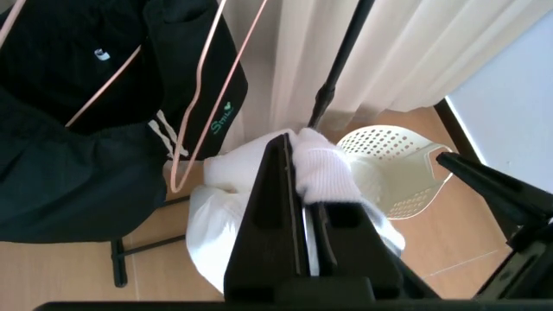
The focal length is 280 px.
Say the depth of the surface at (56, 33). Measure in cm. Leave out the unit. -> 33.0
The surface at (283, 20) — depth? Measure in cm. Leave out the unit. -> 67.6
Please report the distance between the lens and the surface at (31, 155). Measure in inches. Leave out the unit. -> 12.0
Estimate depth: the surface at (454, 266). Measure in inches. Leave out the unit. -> 49.9
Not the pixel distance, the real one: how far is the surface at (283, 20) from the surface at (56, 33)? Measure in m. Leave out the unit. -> 0.478
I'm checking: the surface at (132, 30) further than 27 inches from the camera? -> nope
